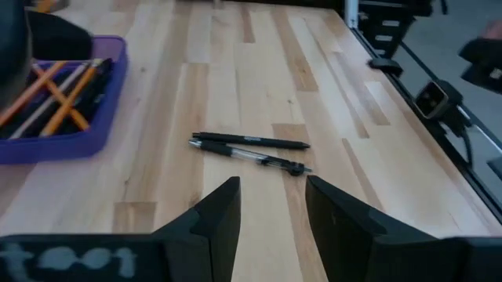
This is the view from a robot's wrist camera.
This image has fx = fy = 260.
How much further along its pointing direction must the tool tip go to reach the level of the black pen near (225, 138)?

approx. 196 millimetres

How much further along its pointing direction must the tool tip go to reach the level of the purple box near (72, 146)?

approx. 137 millimetres

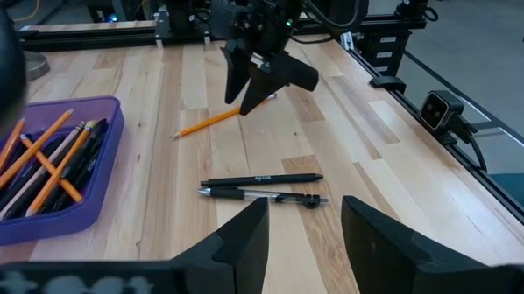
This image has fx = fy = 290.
How much further along its pointing direction must the tool tip go to reach the level of the purple box near (22, 230)?

approx. 124 millimetres

How much further along its pointing direction must the tool tip go to reach the level of the black pen near (310, 200)?

approx. 182 millimetres

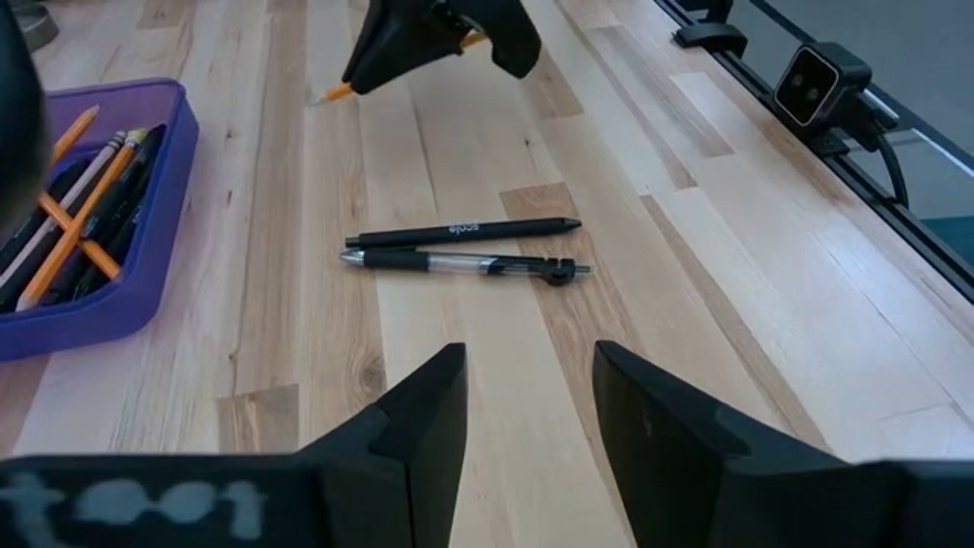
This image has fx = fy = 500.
How much further along its pointing direction must the tool tip go to reach the level of the purple box near (143, 104)?

approx. 287 millimetres

How much further along its pointing direction must the tool tip go to reach the level of the black pen near (539, 227)?

approx. 201 millimetres

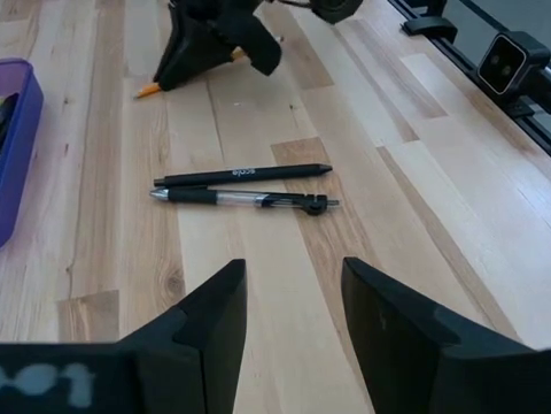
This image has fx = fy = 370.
How much further along its pointing direction must the tool tip go to reach the level of the black pen near (309, 170)?

approx. 202 millimetres

How much further along its pointing direction must the tool tip go to reach the level of the purple box near (0, 78)?

approx. 287 millimetres

